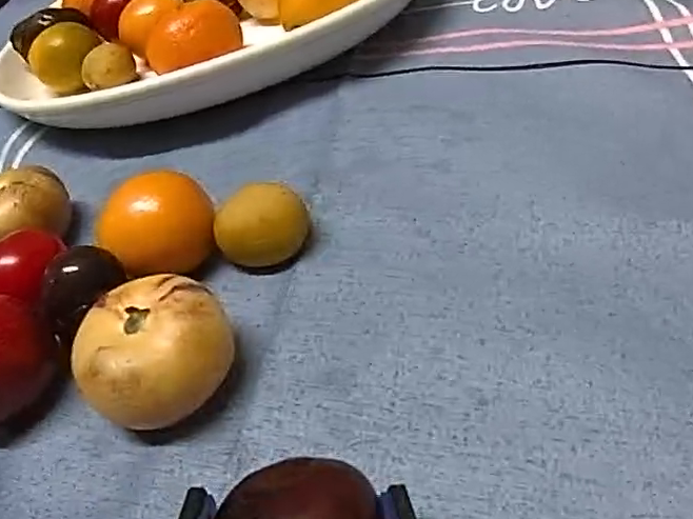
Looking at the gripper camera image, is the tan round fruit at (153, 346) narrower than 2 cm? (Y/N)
N
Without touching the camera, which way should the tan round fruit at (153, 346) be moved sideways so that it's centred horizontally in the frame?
right
